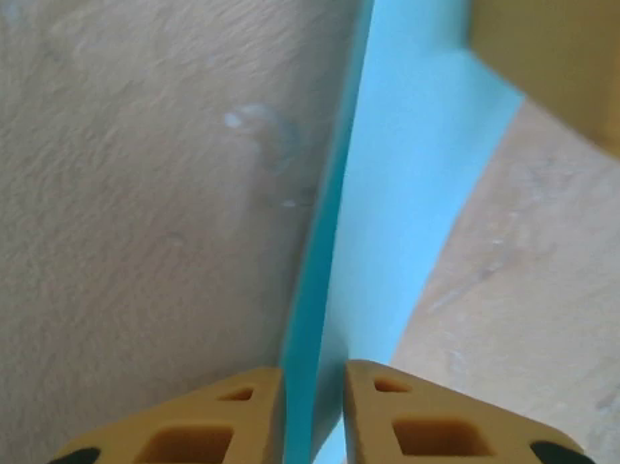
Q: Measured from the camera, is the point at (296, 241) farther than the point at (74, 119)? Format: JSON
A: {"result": true}
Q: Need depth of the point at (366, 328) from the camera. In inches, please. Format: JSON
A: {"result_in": 4.2}
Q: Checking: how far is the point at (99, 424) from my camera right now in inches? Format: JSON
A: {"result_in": 3.5}
